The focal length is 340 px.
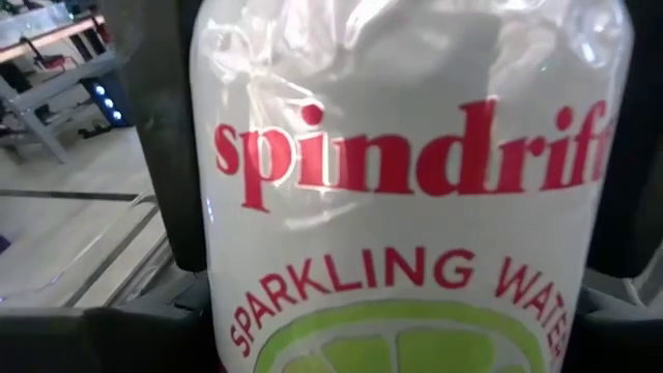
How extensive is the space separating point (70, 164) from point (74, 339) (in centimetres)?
335.5

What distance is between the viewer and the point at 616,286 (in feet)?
0.903

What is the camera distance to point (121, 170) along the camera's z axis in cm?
238.7

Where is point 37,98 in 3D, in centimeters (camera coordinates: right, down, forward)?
(-223.3, -68.0, 249.7)

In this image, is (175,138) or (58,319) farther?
(175,138)

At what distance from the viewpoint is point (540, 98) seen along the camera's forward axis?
0.046m

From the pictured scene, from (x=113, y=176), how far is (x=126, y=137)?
62.4 centimetres

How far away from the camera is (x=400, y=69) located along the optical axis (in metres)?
0.044

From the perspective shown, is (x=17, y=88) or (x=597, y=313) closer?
(x=597, y=313)

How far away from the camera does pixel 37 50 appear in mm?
2487

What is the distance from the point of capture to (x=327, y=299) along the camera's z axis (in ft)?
0.171

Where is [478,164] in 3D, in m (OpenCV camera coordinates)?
(0.020, -0.004, 0.047)

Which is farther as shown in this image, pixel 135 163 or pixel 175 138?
pixel 135 163

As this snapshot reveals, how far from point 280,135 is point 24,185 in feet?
11.144

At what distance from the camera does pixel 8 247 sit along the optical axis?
1949 millimetres

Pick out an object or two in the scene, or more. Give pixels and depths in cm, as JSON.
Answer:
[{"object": "raspberry-lime can", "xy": [408, 197], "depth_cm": 4.8}]

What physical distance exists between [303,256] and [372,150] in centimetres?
1.9

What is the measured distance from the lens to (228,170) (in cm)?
5.5
